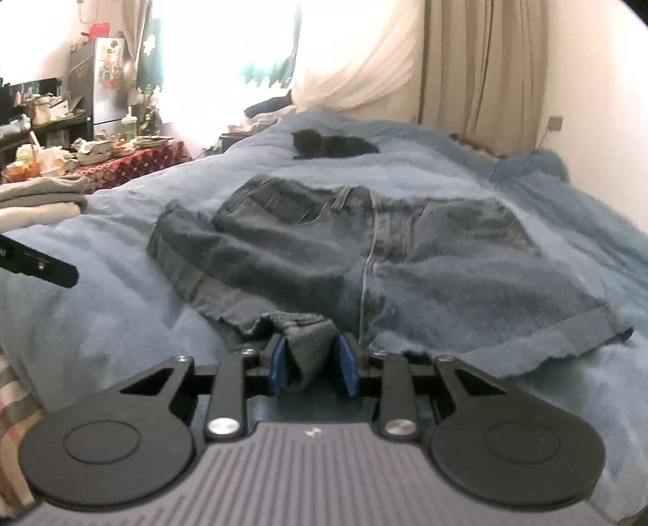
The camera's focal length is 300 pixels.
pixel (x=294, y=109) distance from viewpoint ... 1.80 metres.
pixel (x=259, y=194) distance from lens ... 0.40 metres.
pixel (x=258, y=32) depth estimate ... 1.67 metres.
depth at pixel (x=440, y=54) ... 1.37 metres.
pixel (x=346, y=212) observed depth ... 0.38 metres.
